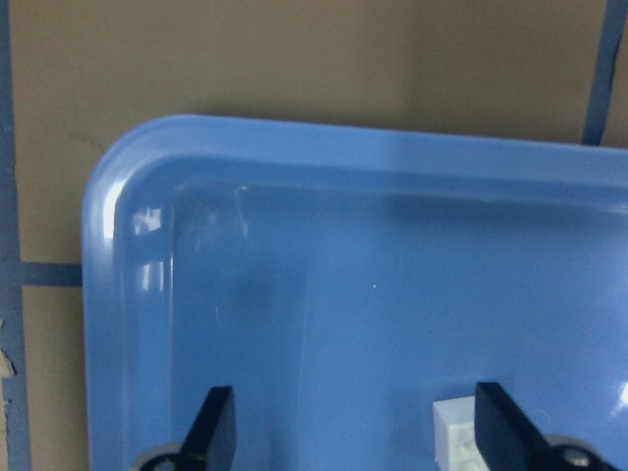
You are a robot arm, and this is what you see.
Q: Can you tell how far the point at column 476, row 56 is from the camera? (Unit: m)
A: The depth is 0.185 metres.
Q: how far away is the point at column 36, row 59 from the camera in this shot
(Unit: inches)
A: I'd say 6.7 inches.
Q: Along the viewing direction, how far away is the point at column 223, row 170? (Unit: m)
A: The point at column 223, row 170 sits about 0.169 metres away.
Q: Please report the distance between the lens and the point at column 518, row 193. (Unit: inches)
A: Somewhere near 7.6 inches.
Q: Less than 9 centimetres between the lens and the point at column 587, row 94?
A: No.
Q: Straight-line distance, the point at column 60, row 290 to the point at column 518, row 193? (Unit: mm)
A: Straight line: 196 millimetres.
